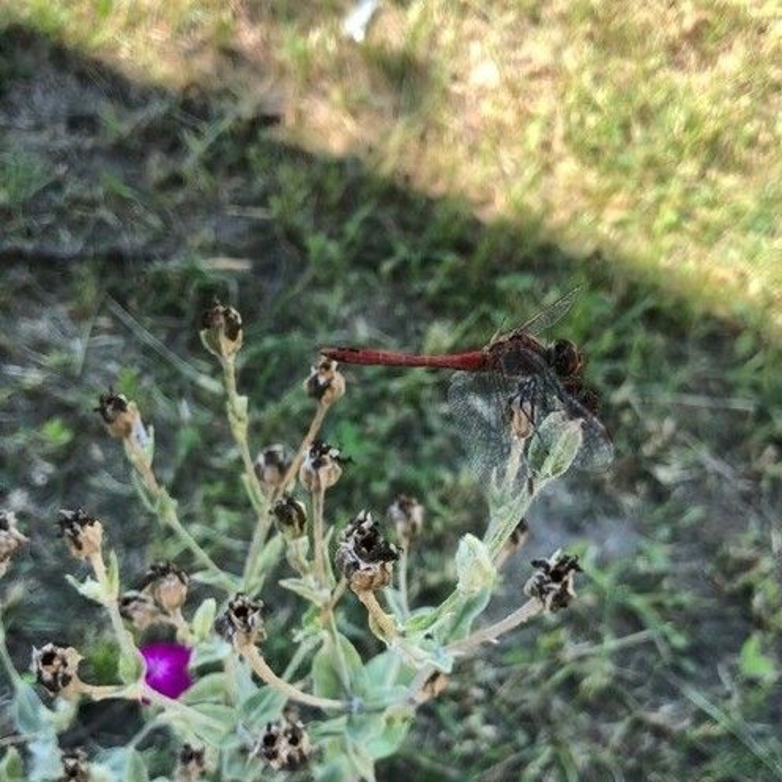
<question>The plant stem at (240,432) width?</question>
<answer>0.2 centimetres.</answer>
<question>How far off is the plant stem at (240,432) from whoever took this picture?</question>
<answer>38.1 centimetres.</answer>
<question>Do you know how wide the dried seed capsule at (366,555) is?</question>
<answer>1.0 centimetres.</answer>
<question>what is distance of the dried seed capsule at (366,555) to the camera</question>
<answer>32.9 centimetres.</answer>
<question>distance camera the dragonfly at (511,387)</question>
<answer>36.5 centimetres.</answer>
